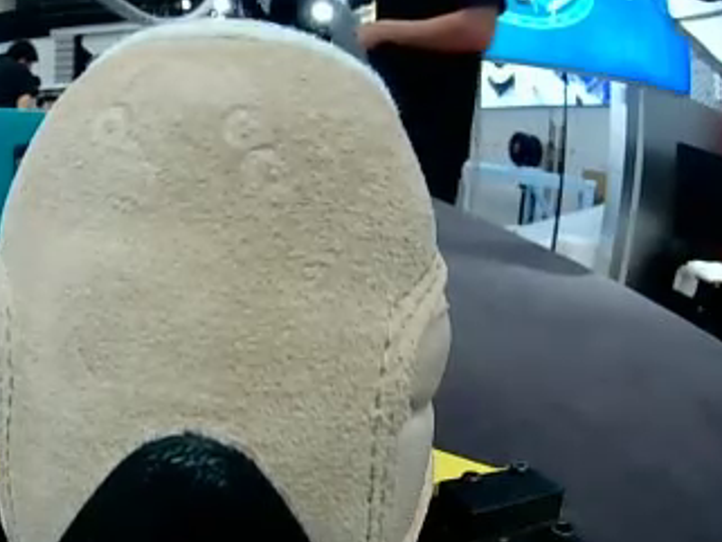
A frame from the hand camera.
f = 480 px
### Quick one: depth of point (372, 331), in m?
0.062 metres.

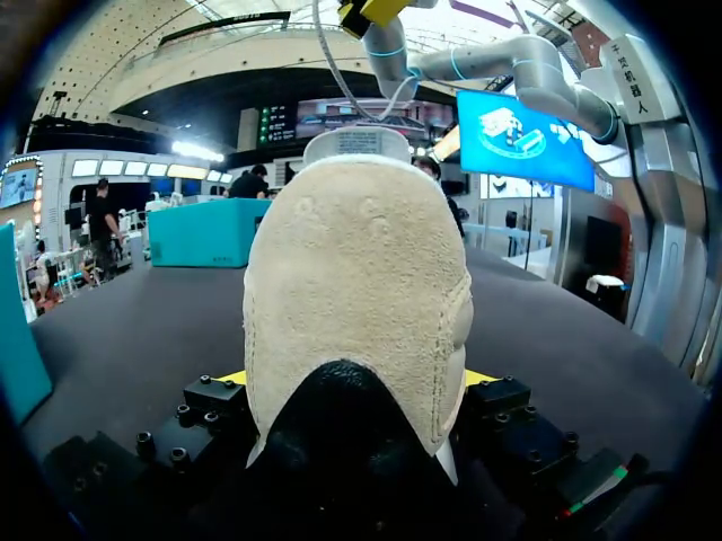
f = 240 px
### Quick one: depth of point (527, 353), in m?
0.168 metres.

